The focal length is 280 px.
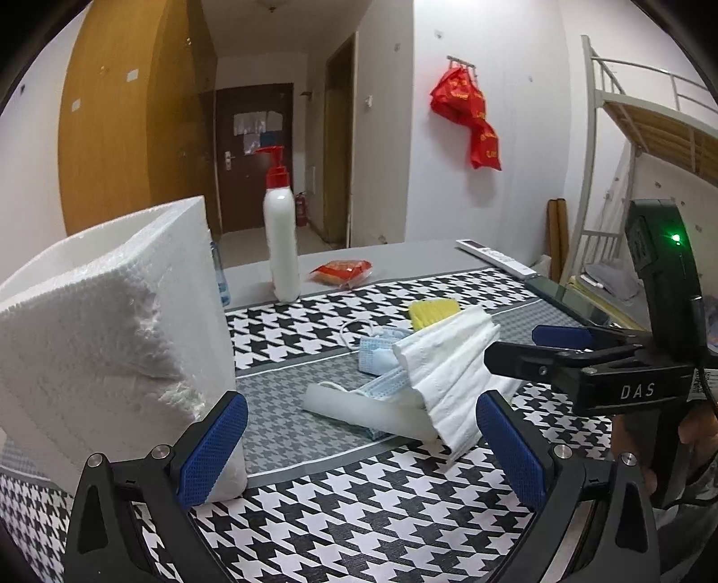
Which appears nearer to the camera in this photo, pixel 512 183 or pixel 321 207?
pixel 512 183

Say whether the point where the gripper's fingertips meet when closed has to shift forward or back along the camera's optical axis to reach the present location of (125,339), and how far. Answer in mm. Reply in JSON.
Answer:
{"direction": "back", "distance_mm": 63}

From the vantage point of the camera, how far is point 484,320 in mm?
228

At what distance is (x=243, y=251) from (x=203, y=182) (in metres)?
0.873

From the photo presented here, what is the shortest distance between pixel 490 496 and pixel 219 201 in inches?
155.24

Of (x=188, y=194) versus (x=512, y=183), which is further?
(x=188, y=194)

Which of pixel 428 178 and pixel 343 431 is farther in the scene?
pixel 428 178

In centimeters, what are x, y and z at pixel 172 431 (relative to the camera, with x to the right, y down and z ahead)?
(-8.3, 5.3, 9.2)

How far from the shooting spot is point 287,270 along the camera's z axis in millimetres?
332

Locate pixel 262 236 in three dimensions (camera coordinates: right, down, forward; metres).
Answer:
(-1.220, -0.936, 3.173)

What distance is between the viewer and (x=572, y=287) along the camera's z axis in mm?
1147

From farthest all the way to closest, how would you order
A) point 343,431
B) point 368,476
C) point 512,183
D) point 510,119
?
point 512,183, point 510,119, point 343,431, point 368,476

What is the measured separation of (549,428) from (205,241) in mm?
328

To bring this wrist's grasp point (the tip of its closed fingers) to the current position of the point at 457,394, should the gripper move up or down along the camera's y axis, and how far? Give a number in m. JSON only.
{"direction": "down", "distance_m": 0.022}

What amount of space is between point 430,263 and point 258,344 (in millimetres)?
340

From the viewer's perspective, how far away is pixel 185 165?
150.0 centimetres

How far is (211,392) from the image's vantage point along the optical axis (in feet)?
0.429

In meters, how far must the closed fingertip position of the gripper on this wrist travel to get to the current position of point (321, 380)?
0.120

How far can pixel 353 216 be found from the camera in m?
2.059

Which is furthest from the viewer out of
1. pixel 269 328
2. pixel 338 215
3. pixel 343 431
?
pixel 338 215

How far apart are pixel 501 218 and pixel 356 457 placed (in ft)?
6.122

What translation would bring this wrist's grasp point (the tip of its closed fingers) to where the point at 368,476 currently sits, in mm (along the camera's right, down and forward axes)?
(5, 77, 34)

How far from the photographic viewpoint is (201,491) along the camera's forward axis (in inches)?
2.39

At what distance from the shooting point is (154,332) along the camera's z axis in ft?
0.248

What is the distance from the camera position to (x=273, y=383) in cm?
23.7

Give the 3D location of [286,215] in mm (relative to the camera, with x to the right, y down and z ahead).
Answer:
(-88, -114, 301)

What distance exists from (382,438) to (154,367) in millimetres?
164
